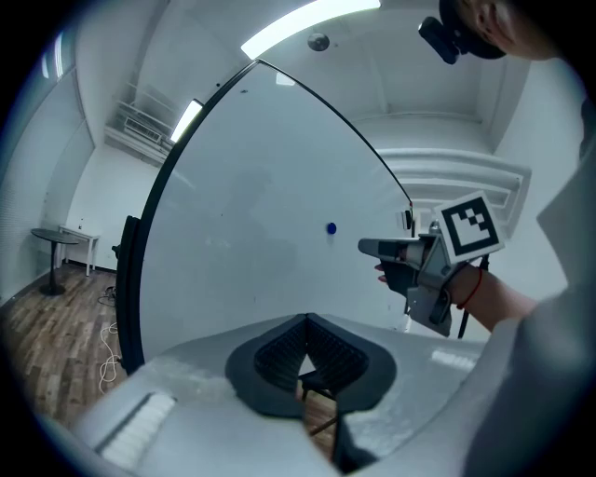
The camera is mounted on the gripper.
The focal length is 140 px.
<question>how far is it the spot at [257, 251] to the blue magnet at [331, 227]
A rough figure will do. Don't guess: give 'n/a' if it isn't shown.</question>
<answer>The distance is about 20cm.</answer>
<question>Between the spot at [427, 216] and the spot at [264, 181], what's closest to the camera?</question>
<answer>The spot at [264, 181] is in front.</answer>
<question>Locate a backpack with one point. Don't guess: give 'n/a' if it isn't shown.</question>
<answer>n/a</answer>
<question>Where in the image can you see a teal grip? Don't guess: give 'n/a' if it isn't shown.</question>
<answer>n/a</answer>
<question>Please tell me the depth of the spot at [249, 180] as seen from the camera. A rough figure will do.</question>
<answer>Estimated at 25cm.</answer>
